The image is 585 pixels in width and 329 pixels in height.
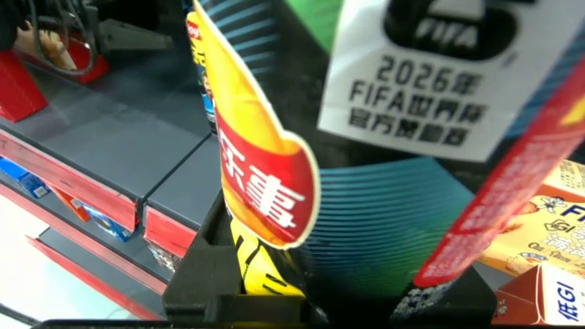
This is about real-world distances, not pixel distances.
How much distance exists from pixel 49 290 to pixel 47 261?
129 millimetres

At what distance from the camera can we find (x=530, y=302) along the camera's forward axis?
0.558 feet

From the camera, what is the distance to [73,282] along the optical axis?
1.214 meters

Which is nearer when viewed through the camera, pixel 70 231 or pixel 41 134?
pixel 41 134

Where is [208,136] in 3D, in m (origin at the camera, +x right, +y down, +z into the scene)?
(-0.127, -0.039, 0.465)

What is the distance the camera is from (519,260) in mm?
275

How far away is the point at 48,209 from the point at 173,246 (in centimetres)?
71.5

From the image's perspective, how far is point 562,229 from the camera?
236 millimetres

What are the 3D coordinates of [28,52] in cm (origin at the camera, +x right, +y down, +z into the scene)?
(-44.4, -18.5, 50.5)

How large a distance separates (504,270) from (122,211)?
1.446 feet

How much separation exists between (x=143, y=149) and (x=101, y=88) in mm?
201

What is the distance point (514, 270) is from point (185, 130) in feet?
1.488

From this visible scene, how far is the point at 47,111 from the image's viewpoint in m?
0.488

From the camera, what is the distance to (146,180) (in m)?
0.397

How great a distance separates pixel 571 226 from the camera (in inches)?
9.08

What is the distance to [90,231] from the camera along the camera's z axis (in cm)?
81.2

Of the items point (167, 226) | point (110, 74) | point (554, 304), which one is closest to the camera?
point (554, 304)

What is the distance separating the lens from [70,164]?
415 mm

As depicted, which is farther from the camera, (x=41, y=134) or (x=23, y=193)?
(x=23, y=193)

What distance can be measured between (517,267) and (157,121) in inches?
19.96

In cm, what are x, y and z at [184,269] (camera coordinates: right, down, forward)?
(-2.9, 2.9, 8.0)

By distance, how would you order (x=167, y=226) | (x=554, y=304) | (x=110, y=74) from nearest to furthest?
(x=554, y=304) → (x=167, y=226) → (x=110, y=74)

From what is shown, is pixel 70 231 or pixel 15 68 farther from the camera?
pixel 70 231
